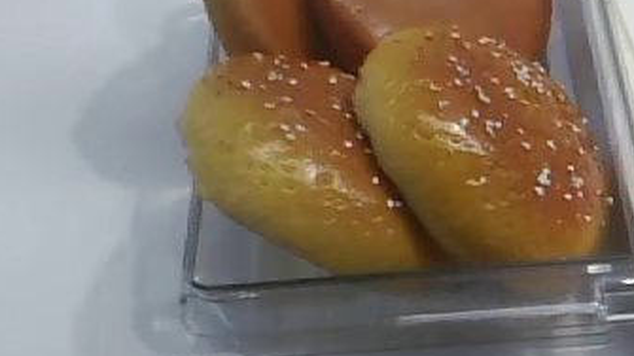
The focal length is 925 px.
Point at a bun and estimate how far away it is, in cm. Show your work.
Position in the image: (394, 122)
Edges: (406, 31), (564, 260)
Span in the image = √((564 - 406)² + (260 - 31)²) = 278 px
Physical span ≈ 8.1 cm
Depth = focal length × physical span / span in the image = 925 × 8.1 / 278 = 27.0 cm
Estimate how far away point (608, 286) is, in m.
0.247
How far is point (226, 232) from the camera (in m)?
0.260
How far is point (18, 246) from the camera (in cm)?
32.6
